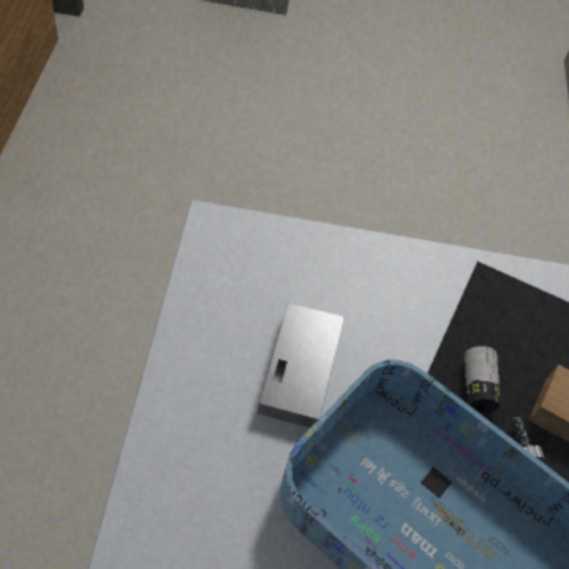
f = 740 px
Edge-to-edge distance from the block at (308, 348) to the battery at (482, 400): 13 cm
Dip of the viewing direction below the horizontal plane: 55 deg
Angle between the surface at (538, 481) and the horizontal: 90 deg
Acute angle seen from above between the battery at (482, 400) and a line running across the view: 85 deg
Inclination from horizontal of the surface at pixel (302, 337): 0 deg
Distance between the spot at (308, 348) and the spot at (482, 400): 18 cm
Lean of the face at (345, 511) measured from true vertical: 90 deg
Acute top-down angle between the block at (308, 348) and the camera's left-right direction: 76 deg
